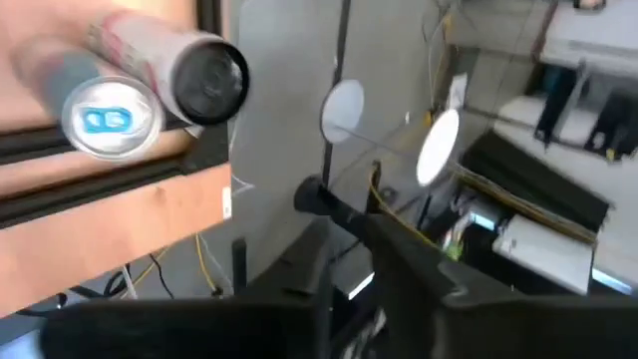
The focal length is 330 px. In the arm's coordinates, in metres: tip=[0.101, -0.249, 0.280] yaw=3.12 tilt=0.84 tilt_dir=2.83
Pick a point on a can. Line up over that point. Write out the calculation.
Can: pixel (107, 110)
Where the gripper would land: (148, 113)
Error right in the picture ≈ -0.020 m
Error up in the picture ≈ 0.008 m
Picture right, in the arm's axes = (cos(yaw), sin(yaw)) = (cos(3.12), sin(3.12)) = (-1.000, 0.022)
Picture up, in the arm's axes = (-sin(yaw), cos(yaw)) = (-0.022, -1.000)
Move = error right * picture right + error up * picture up = -0.020 * (-1.000, 0.022) + 0.008 * (-0.022, -1.000) = (0.020, -0.008) m
Target = tip + move = (0.101, -0.249) + (0.020, -0.008) = (0.121, -0.257) m
Length of the move = sqrt(0.020^2 + (-0.008)^2) = 0.022 m
Already lined up (within 0.02 m)? 0.022 >= 0.02, so no
